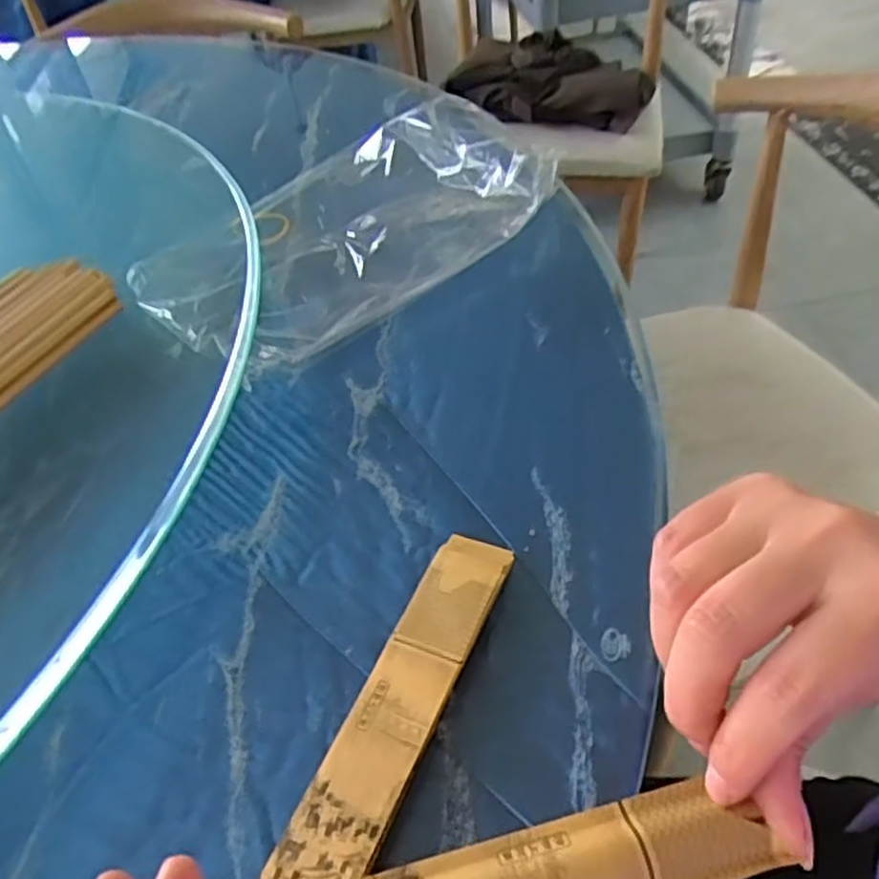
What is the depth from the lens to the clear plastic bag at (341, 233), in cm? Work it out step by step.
Opposite edges: (177, 335), (514, 144)
Real size parallel to the image plane ≈ 27.4 cm
Size in pixels = √((514 - 177)² + (335 - 144)²) = 387 px
Focal length ≈ 760 px
Distance from the camera = focal length · real size / size in pixels = 760 · 27.4 / 387 = 53.8 cm
